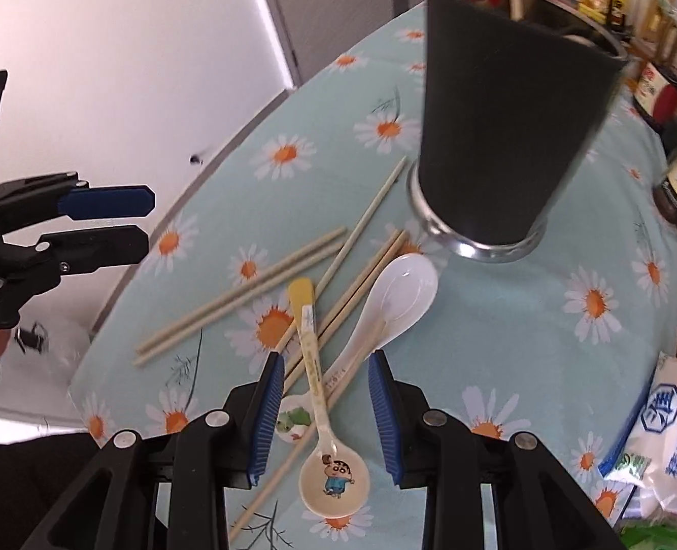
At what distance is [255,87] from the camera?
1426 mm

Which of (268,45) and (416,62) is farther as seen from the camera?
(268,45)

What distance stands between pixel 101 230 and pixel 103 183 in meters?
1.324

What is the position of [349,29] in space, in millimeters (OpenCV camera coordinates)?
(65, -1105, 1082)

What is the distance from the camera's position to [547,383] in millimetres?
163

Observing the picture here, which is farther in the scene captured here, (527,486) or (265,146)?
(265,146)

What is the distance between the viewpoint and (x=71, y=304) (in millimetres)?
1039

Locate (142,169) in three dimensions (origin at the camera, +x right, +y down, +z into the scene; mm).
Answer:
(-872, -484, 1146)

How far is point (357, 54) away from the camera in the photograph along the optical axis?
334 mm

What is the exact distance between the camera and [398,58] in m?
0.321

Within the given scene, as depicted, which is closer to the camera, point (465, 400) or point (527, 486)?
point (527, 486)

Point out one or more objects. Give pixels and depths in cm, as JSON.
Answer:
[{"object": "yellow handle", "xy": [327, 434], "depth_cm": 16.2}, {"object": "daisy tablecloth", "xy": [581, 251], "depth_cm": 19.4}, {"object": "black utensil cup", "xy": [504, 125], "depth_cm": 11.2}, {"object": "white spoon", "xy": [398, 297], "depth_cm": 18.4}]

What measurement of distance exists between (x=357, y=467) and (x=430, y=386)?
0.213 feet

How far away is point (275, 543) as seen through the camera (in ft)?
0.471

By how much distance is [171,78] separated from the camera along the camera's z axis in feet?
3.313

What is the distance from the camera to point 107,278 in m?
1.190

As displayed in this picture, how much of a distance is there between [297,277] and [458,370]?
12.5cm

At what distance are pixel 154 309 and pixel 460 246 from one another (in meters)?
0.241
